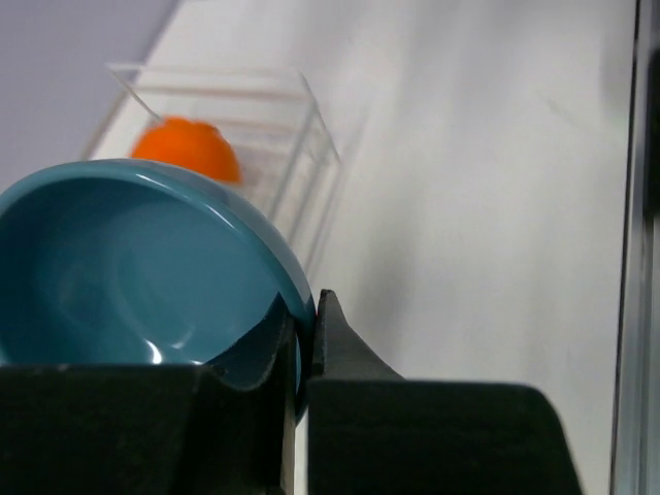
[request] In this picture, how far from the camera is the surface at (509,262)?
[reply] 37.5 cm
[request] Estimate depth: the surface at (417,262).
[reply] 40.1 cm
[request] How far does the surface at (628,466) lie from the point of view of this shot?
[reply] 29.4 cm
[request] How far do you reckon the surface at (519,135) is from the surface at (628,466)?
[reply] 30.9 cm
[request] How far would I have to move to get from the surface at (607,306) to the surface at (522,26) in a straight line?
[reply] 34.6 cm
[request] How much further away from here is the surface at (519,135) than the surface at (139,177)?
[reply] 31.3 cm
[request] how far is the surface at (417,262) from the surface at (139,177) in real life
[reply] 32.4 cm
